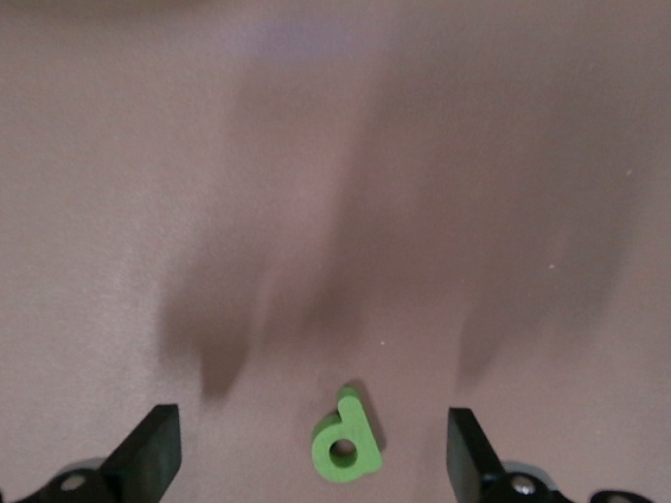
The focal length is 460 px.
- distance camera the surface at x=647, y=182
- Its depth is about 6.5 inches.
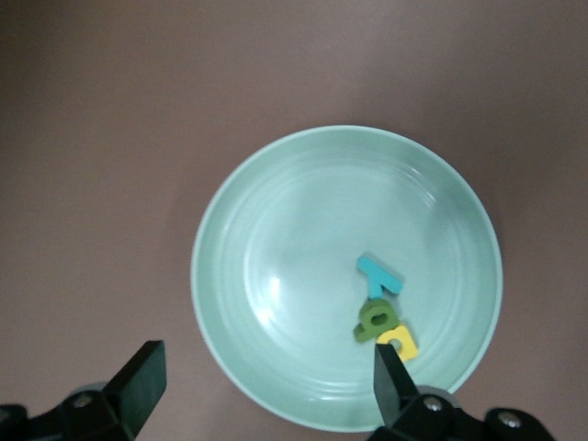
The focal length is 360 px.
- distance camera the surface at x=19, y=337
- Its depth is about 11.3 inches.
